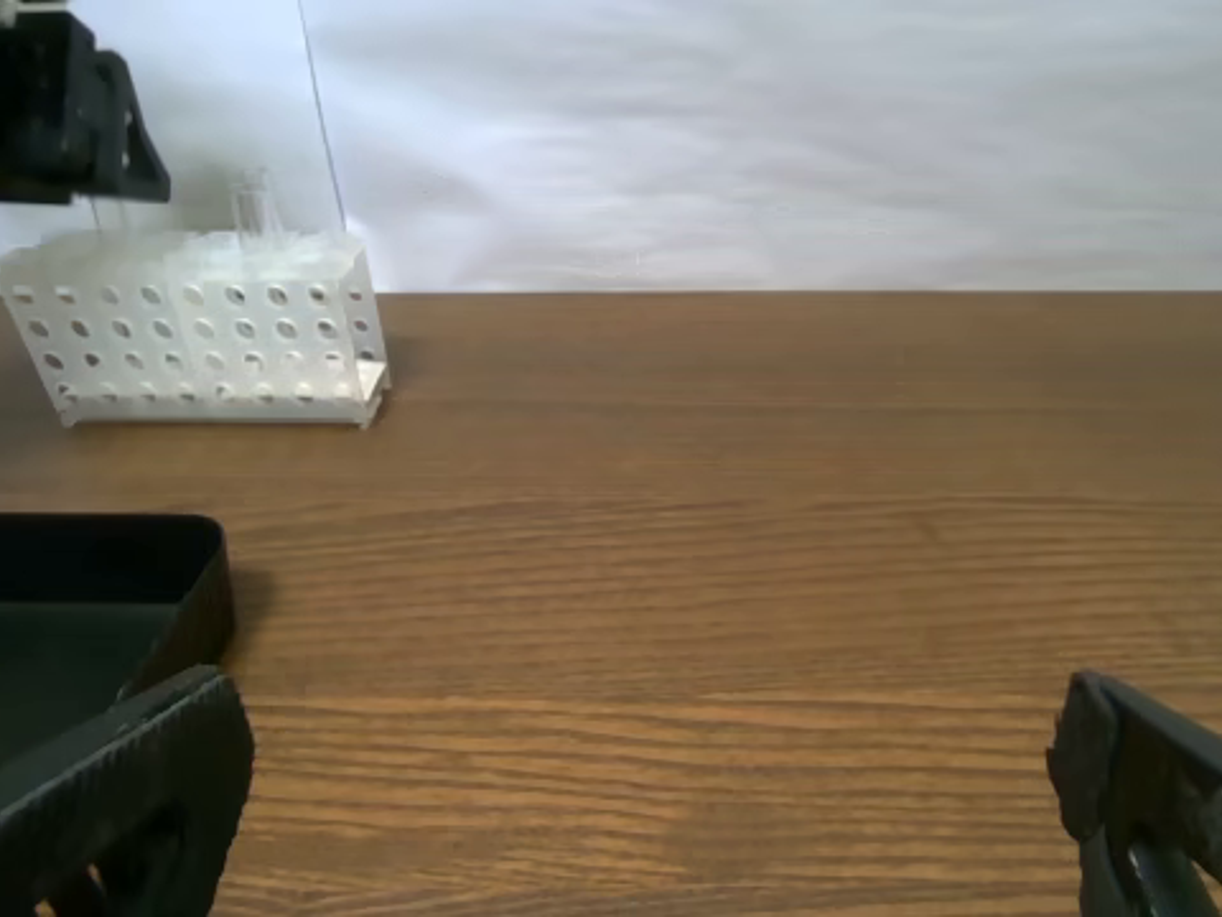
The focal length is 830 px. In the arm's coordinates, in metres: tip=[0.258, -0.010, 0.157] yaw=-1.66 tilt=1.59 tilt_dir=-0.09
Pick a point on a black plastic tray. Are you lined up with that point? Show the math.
Black plastic tray: at (77, 607)
Where the gripper would land if it went straight down: below the image
Offset right in the image ≈ -0.251 m
Offset up in the image ≈ 0.174 m
Image right, in the arm's axes = (cos(yaw), sin(yaw)) = (cos(-1.66), sin(-1.66)) = (-0.089, -0.996)
Image up, in the arm's axes = (-sin(yaw), cos(yaw)) = (0.996, -0.089)
Move = offset right · image right + offset up · image up = -0.251 · (-0.089, -0.996) + 0.174 · (0.996, -0.089) = (0.196, 0.235) m
Target = tip + move = (0.258, -0.010) + (0.196, 0.235) = (0.454, 0.225) m
Length of the move = √(0.196² + 0.235²) = 0.306 m
Lined up (within 0.02 m)? 0.306 ≥ 0.02, so no
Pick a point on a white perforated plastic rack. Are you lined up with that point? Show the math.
White perforated plastic rack: at (184, 327)
Where the gripper would land if it went straight down: below the image
Offset right in the image ≈ -0.266 m
Offset up in the image ≈ 0.321 m
Image right, in the arm's axes = (cos(yaw), sin(yaw)) = (cos(-1.66), sin(-1.66)) = (-0.089, -0.996)
Image up, in the arm's axes = (-sin(yaw), cos(yaw)) = (0.996, -0.089)
Move = offset right · image right + offset up · image up = -0.266 · (-0.089, -0.996) + 0.321 · (0.996, -0.089) = (0.343, 0.236) m
Target = tip + move = (0.258, -0.010) + (0.343, 0.236) = (0.601, 0.226) m
Length of the move = √(0.343² + 0.236²) = 0.416 m
Lined up (within 0.02 m)? 0.416 ≥ 0.02, so no
